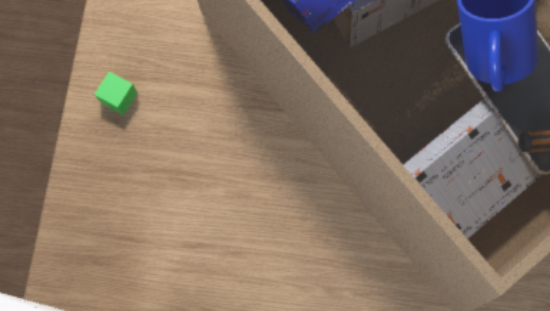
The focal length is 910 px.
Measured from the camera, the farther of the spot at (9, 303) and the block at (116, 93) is the block at (116, 93).
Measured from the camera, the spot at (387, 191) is 29.1 in away.
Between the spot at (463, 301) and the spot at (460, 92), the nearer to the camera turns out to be the spot at (463, 301).
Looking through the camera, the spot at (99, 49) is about 37.1 in away.
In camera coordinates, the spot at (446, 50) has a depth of 36.1 in.
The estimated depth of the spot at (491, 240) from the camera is 34.2 in.
